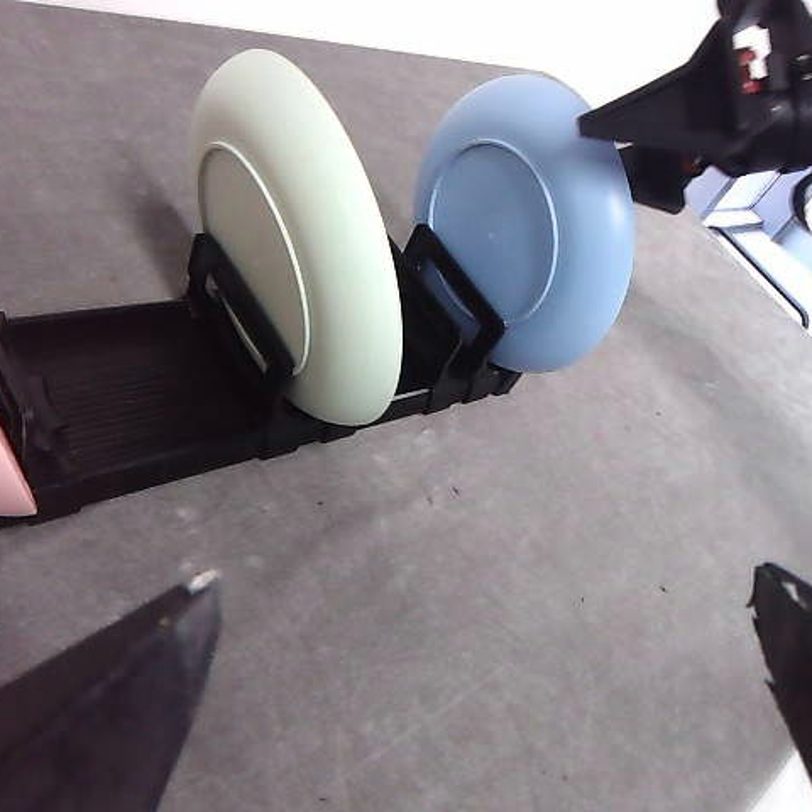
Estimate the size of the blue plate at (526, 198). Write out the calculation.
Real size ≈ 18.7 cm
Edges: (469, 94), (599, 341)
Size in pixels = √((599 - 469)² + (341 - 94)²) = 279 px
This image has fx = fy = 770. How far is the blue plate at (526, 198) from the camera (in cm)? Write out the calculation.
Distance = focal length · real size / size in pixels = 770 · 18.7 / 279 = 51.6 cm
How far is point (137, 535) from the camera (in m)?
0.388
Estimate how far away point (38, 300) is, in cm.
45.2
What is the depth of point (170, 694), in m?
0.107
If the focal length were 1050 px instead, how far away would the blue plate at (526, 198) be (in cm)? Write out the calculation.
Distance = focal length · real size / size in pixels = 1050 · 18.7 / 279 = 70.4 cm
